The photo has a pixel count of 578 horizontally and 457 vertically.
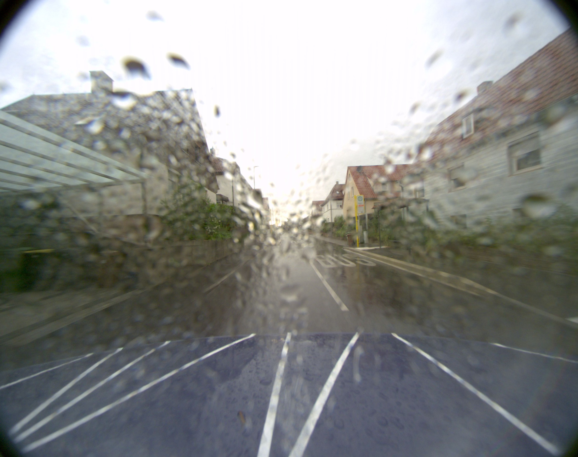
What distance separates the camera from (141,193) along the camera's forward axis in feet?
26.5

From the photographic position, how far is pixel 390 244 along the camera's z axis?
1250 cm

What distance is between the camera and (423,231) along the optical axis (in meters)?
11.2

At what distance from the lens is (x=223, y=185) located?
2338 centimetres

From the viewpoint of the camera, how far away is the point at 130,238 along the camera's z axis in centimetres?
828

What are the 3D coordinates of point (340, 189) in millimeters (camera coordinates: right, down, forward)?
(11127, -9110, 44672)

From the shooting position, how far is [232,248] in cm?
1247

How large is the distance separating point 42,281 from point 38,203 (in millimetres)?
4242

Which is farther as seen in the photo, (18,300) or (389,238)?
(389,238)

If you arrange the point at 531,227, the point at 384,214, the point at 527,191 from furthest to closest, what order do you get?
the point at 384,214 > the point at 527,191 > the point at 531,227

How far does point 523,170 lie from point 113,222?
1699 cm

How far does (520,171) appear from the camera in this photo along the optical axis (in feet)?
27.9

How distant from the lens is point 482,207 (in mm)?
8981

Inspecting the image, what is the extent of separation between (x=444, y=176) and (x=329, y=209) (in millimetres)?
32197

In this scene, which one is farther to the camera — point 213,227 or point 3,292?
point 213,227

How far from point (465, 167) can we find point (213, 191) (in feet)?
51.4

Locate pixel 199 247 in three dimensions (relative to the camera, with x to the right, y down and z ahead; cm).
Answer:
(-392, 72, 871)

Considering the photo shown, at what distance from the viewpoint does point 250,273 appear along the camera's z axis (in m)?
7.91

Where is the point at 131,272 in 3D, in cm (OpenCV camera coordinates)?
(-431, 113, 552)

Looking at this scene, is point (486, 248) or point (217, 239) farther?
point (217, 239)

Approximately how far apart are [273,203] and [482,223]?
139 ft

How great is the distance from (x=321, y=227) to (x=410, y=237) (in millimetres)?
33608

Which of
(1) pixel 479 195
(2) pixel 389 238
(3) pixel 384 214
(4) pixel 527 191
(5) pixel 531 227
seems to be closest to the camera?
(5) pixel 531 227
